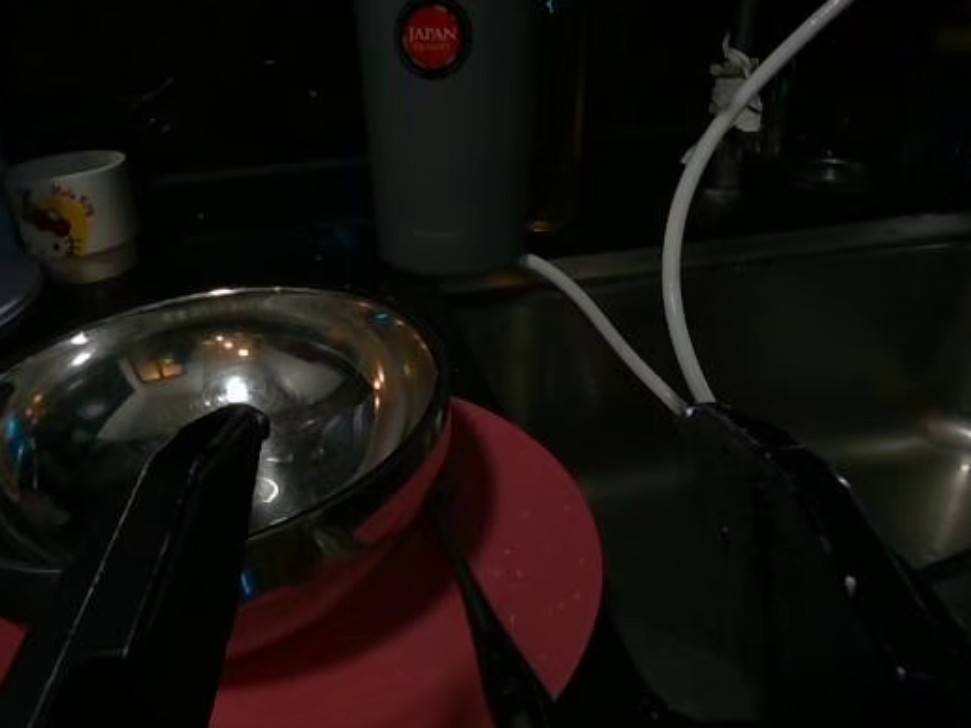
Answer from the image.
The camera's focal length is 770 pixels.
- Starting from the centre of the picture, which direction leads toward the bowl near [57, 437], right or left?
- left
- Which way should the bowl near [57, 437] slide to reach the nearer side edge of the photo, right or left?
- left
